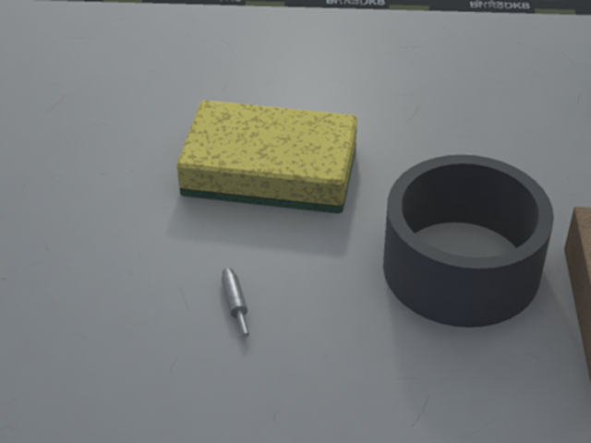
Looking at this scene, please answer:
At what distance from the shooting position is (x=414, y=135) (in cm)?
70.5

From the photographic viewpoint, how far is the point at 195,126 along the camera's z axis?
2.200 feet

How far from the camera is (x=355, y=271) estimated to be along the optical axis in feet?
2.020

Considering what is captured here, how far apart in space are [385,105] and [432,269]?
199 mm

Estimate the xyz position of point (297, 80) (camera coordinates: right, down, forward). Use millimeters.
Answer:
(2, -101, 750)

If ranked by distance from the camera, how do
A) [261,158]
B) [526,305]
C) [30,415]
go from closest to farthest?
[30,415]
[526,305]
[261,158]

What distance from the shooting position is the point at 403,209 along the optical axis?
1.983 ft

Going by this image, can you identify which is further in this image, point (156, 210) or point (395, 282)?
point (156, 210)

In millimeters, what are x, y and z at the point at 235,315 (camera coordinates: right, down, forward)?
(-33, 53, 589)

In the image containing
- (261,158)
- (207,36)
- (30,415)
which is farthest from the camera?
(207,36)

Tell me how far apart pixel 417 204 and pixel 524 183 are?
64 mm

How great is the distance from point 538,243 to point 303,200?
15.3 centimetres

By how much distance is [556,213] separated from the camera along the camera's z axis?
0.650 m

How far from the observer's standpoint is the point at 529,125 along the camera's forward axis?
2.334 ft

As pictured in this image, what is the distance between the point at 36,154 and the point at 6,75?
9.6 cm

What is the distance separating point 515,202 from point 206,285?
0.610ft

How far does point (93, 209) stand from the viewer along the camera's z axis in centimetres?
65.6

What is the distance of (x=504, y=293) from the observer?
0.569m

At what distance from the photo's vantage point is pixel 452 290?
566 mm

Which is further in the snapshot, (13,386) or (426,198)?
(426,198)

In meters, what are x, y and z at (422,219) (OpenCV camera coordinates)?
(0.077, -0.001, 0.634)

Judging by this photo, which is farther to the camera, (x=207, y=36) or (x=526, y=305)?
(x=207, y=36)

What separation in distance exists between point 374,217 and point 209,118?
12.5cm
